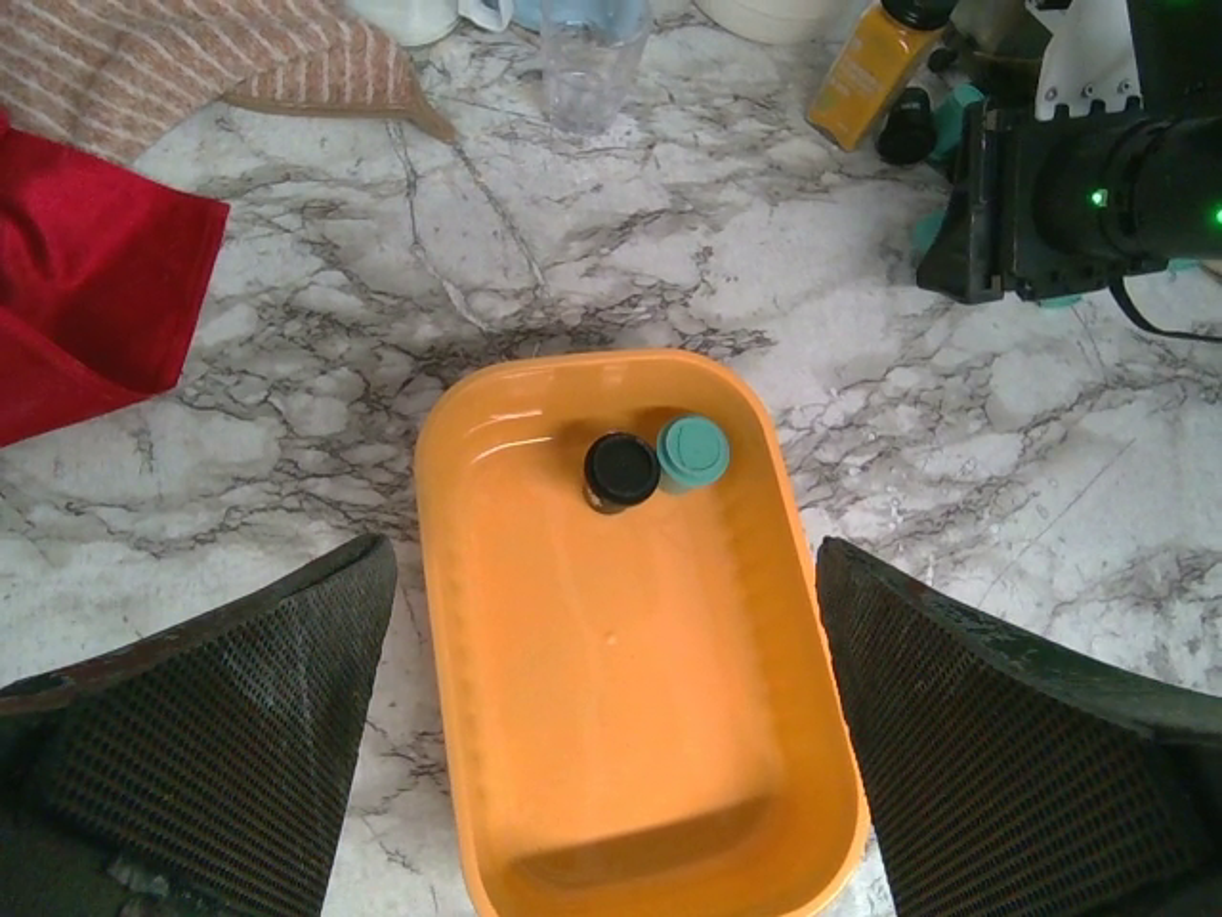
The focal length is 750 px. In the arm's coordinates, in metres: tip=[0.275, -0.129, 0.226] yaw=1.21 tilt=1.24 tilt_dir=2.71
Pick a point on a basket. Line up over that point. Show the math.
Basket: at (611, 746)
Where the gripper would land: (508, 660)
Offset right in the picture: about 0.050 m
Offset up in the picture: about -0.038 m
Picture right, in the arm's axes = (cos(yaw), sin(yaw)) = (cos(1.21), sin(1.21)) = (0.353, 0.936)
Picture up, in the arm's axes = (-sin(yaw), cos(yaw)) = (-0.936, 0.353)
Move = offset right * picture right + offset up * picture up = 0.050 * (0.353, 0.936) + (-0.038) * (-0.936, 0.353) = (0.053, 0.033) m
New position = tip + move = (0.275, -0.129) + (0.053, 0.033) = (0.328, -0.096) m
Length of the move = sqrt(0.053^2 + 0.033^2) = 0.062 m
Lined up before moving (within 0.02 m)? 0.062 >= 0.02, so no
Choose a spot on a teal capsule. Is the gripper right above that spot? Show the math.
Teal capsule: at (695, 455)
Where the gripper would land: (508, 660)
Offset right in the picture: about 0.083 m
Offset up in the picture: about 0.092 m
Picture right, in the arm's axes = (cos(yaw), sin(yaw)) = (cos(1.21), sin(1.21)) = (0.353, 0.936)
Picture up, in the arm's axes = (-sin(yaw), cos(yaw)) = (-0.936, 0.353)
Move = offset right * picture right + offset up * picture up = 0.083 * (0.353, 0.936) + 0.092 * (-0.936, 0.353) = (-0.057, 0.110) m
New position = tip + move = (0.275, -0.129) + (-0.057, 0.110) = (0.218, -0.019) m
Length of the move = sqrt((-0.057)^2 + 0.110^2) = 0.124 m
Lined up (within 0.02 m)? 0.124 >= 0.02, so no
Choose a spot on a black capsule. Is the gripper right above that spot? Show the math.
Black capsule: at (619, 469)
Where the gripper would land: (508, 660)
Offset right in the picture: about 0.045 m
Offset up in the picture: about 0.082 m
Picture right, in the arm's axes = (cos(yaw), sin(yaw)) = (cos(1.21), sin(1.21)) = (0.353, 0.936)
Picture up, in the arm's axes = (-sin(yaw), cos(yaw)) = (-0.936, 0.353)
Move = offset right * picture right + offset up * picture up = 0.045 * (0.353, 0.936) + 0.082 * (-0.936, 0.353) = (-0.061, 0.071) m
New position = tip + move = (0.275, -0.129) + (-0.061, 0.071) = (0.214, -0.058) m
Length of the move = sqrt((-0.061)^2 + 0.071^2) = 0.094 m
Lined up (within 0.02 m)? 0.094 >= 0.02, so no
